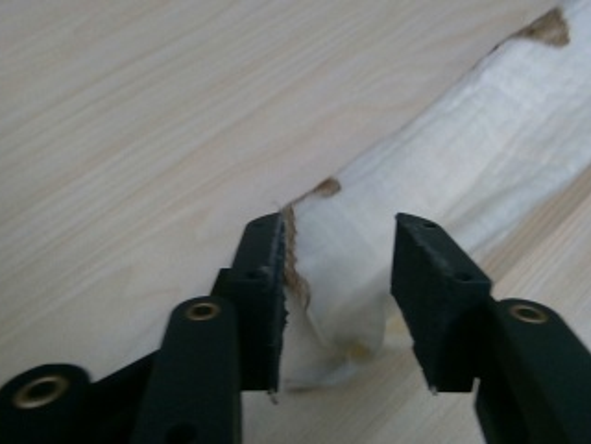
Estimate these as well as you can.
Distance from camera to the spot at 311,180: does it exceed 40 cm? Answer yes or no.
No
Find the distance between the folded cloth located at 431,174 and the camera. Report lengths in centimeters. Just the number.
16.9
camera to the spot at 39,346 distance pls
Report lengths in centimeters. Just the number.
15.7
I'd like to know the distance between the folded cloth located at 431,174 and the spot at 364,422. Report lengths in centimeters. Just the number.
10.0
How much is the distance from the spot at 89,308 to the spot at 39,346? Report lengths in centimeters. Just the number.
2.2
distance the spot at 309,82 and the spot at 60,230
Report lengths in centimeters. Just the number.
14.0
